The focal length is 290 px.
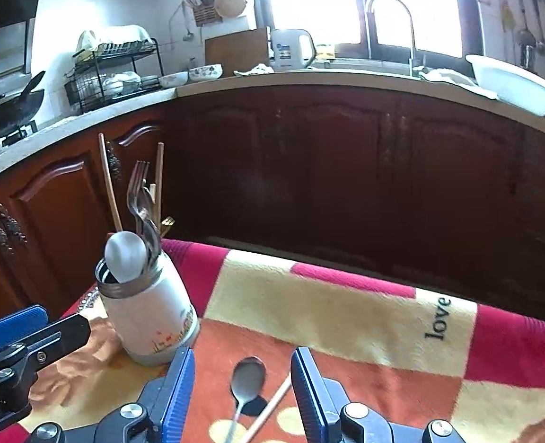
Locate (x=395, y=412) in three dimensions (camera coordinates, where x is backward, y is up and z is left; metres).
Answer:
(-0.233, -0.184, -0.134)

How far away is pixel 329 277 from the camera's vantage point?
1.142 feet

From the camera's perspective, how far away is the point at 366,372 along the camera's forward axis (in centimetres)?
27.8

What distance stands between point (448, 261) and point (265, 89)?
0.860 metres

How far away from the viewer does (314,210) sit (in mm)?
1082

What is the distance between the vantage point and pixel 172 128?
110.3 cm

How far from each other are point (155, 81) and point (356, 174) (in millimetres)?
1109

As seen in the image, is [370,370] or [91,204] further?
[91,204]

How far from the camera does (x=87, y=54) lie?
38.58 inches

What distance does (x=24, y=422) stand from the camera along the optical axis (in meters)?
0.203

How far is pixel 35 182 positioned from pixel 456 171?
1221mm

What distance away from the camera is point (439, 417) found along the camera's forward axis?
21.9 centimetres

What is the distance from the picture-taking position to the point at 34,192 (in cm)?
61.2

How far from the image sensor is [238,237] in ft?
4.358

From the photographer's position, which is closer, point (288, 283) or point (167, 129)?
point (288, 283)

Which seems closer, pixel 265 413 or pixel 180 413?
pixel 180 413

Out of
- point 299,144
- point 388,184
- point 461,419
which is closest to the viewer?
point 461,419

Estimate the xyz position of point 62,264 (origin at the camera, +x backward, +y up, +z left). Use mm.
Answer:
(-722, -104, 639)

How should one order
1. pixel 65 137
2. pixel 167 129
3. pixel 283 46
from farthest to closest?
pixel 283 46, pixel 167 129, pixel 65 137

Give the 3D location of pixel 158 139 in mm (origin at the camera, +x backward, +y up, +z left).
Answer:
(-1039, 333, 424)

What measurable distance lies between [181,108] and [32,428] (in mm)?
1141

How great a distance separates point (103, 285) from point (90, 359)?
0.150m

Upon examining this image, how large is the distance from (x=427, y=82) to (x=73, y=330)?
3.004 ft
